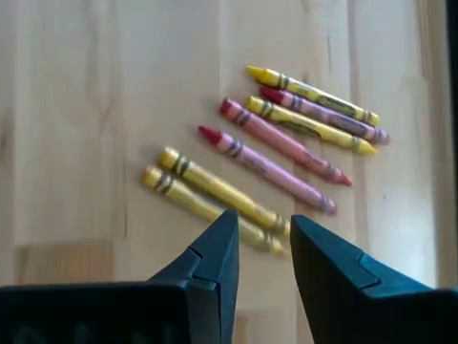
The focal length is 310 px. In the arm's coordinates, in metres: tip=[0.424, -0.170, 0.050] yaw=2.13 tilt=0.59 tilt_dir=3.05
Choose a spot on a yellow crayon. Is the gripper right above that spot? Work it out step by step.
Yellow crayon: pixel (218, 196)
Spot straight below the gripper: (223, 217)
Offset right in the image ≈ -0.003 m
Offset up in the image ≈ 0.010 m
Image right, in the arm's axes = (cos(yaw), sin(yaw)) = (cos(2.13), sin(2.13)) = (-0.531, 0.848)
Image up, in the arm's axes = (-sin(yaw), cos(yaw)) = (-0.848, -0.531)
Move = offset right · image right + offset up · image up = -0.003 · (-0.531, 0.848) + 0.010 · (-0.848, -0.531) = (-0.007, -0.008) m
Target = tip + move = (0.424, -0.170) + (-0.007, -0.008) = (0.417, -0.178) m
Length of the move = √((-0.007)² + (-0.008)²) = 0.011 m
Lined up (within 0.02 m)? 0.011 < 0.02, so yes
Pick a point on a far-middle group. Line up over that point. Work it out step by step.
Far-middle group: pixel (283, 138)
Spot straight below the gripper: (223, 217)
Offset right in the image ≈ 0.032 m
Offset up in the image ≈ 0.043 m
Image right, in the arm's axes = (cos(yaw), sin(yaw)) = (cos(2.13), sin(2.13)) = (-0.531, 0.848)
Image up, in the arm's axes = (-sin(yaw), cos(yaw)) = (-0.848, -0.531)
Move = offset right · image right + offset up · image up = 0.032 · (-0.531, 0.848) + 0.043 · (-0.848, -0.531) = (-0.053, 0.004) m
Target = tip + move = (0.424, -0.170) + (-0.053, 0.004) = (0.371, -0.166) m
Length of the move = √((-0.053)² + 0.004²) = 0.053 m
Already lined up (within 0.02 m)? 0.053 ≥ 0.02, so no
